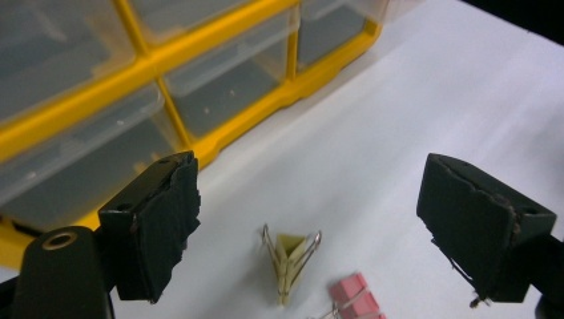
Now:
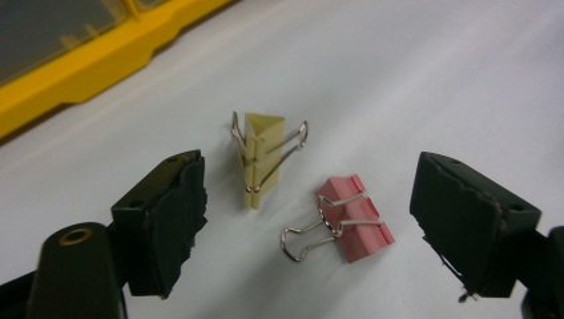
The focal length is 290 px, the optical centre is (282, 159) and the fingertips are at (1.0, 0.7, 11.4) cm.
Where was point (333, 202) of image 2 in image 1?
[344, 304]
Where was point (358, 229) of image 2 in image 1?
out of view
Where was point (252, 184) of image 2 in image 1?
[283, 289]
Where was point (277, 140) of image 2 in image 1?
[300, 253]
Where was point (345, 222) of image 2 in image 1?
[353, 318]
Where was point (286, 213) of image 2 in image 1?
[307, 304]
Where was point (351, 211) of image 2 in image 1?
[357, 308]
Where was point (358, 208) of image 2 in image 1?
[362, 302]
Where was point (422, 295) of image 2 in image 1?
out of view
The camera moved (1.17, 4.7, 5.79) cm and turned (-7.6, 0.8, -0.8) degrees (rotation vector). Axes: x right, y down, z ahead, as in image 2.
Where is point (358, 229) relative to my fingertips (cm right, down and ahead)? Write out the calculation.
In image 1: out of view, so can't triangulate
Estimated depth: about 14.2 cm
Right of the camera = (x - centre x) * depth / focal length = (358 - 282) * 14.2 / 290 = 3.7 cm
Down from the camera = (y - centre y) * depth / focal length = (229 - 159) * 14.2 / 290 = 3.4 cm
From the fingertips = (right, down, depth) - fingertips = (3.7, 3.4, 14.2) - (1.0, 0.7, 11.4) = (2.7, 2.7, 2.8) cm
Would the fingertips close on that exact spot? no
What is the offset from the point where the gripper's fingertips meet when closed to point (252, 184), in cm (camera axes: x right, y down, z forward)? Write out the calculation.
In image 1: (283, 289)
Lens distortion: small
Corrected for the turn = (283, 289) rotated by (7.6, -0.8, 0.8) degrees = (278, 245)
Shift in y = 245 - 184 = 61 px
Pixels from centre = 245 - 159 = 86 px
Depth = (focal length * move down - pixels from centre * move ahead) / shift = (290 * 4.7 - 86 * 5.79) / 61 = (1363 - 497.94) / 61 = 865.06 / 61 = 14.2 cm
Right of the camera = (x - centre x) * depth / focal length = (252 - 282) * 14.2 / 290 = -1.5 cm
Down from the camera = (y - centre y) * depth / focal length = (184 - 159) * 14.2 / 290 = 1.2 cm
From the fingertips = (right, down, depth) - fingertips = (-1.5, 1.2, 14.2) - (1.0, 0.7, 11.4) = (-2.5, 0.5, 2.8) cm
Would the fingertips close on that exact spot? no
